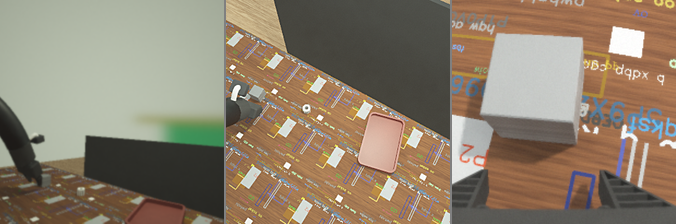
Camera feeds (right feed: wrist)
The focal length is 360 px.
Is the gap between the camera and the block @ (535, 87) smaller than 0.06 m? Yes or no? no
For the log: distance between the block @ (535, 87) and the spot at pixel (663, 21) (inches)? That's roughly 3.6 in.
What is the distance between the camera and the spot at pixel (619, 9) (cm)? About 19.6 cm from the camera.
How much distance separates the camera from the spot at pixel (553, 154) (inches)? About 6.8 in.
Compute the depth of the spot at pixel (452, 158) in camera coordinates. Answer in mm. The camera is 176 mm from the spot at pixel (452, 158).
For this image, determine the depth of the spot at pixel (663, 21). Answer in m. 0.192 m or so.
